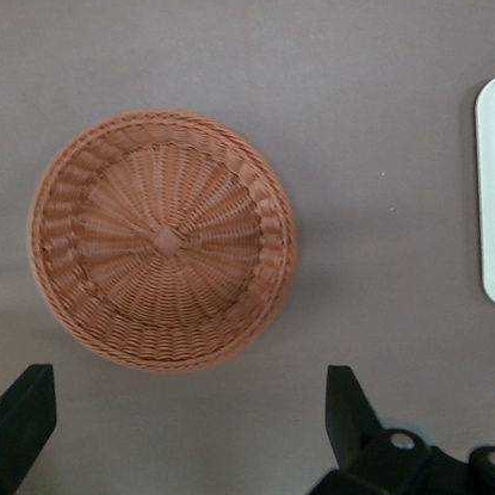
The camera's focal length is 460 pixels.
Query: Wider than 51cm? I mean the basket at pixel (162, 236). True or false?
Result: false
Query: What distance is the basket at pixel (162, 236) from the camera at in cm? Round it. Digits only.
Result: 54
